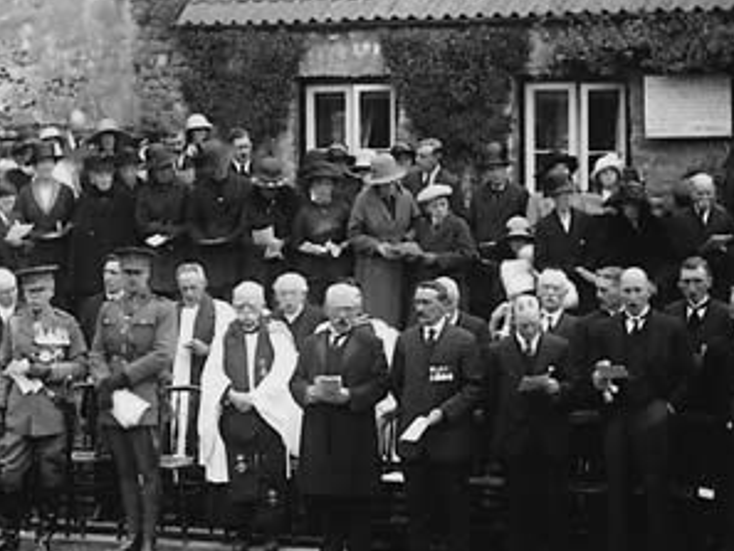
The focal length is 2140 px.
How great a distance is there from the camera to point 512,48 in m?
20.0

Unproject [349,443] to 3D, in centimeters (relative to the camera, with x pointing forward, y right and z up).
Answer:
(1457, -12, -114)

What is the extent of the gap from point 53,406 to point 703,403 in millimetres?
4557

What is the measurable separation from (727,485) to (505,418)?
1.48 meters

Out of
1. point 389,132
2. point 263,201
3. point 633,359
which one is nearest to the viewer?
point 633,359

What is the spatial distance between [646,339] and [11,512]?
466 cm

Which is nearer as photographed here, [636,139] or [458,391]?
[458,391]

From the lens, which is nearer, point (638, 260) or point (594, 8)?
point (638, 260)

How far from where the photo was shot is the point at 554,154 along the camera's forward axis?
20.1 m

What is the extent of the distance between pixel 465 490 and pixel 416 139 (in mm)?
6269

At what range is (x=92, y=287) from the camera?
17517 mm

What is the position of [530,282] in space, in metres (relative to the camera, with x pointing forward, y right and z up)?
(16.14, 1.21, -0.05)

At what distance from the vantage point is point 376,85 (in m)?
20.9

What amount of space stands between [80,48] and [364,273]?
9.02 m

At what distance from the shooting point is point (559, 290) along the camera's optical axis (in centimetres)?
1471

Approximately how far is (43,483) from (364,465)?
2414 millimetres

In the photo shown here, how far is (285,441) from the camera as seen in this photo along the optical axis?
1501cm

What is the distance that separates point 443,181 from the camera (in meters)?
17.2

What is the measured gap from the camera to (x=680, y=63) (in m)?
19.3

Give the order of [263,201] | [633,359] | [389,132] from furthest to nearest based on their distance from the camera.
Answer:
[389,132] → [263,201] → [633,359]

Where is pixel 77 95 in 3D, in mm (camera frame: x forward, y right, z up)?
(24815, -3383, 2112)

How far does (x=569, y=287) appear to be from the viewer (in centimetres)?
1513

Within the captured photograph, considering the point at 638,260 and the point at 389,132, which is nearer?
the point at 638,260
